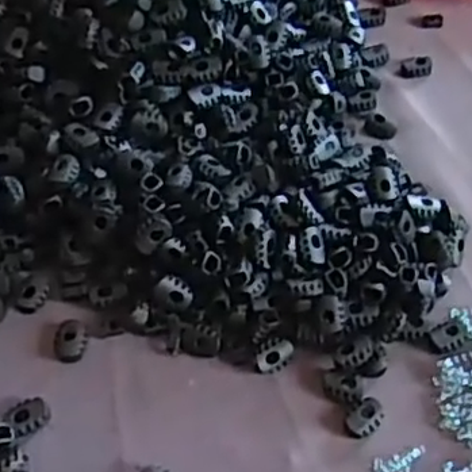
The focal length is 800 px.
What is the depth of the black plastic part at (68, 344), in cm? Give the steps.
Edge pixels: (71, 319), (71, 363)
True size ≈ 2.4 cm
Size in pixels = 363 - 319 = 44 px
Depth = focal length * true size / size in pixels = 800 * 2.4 / 44 = 43.6 cm
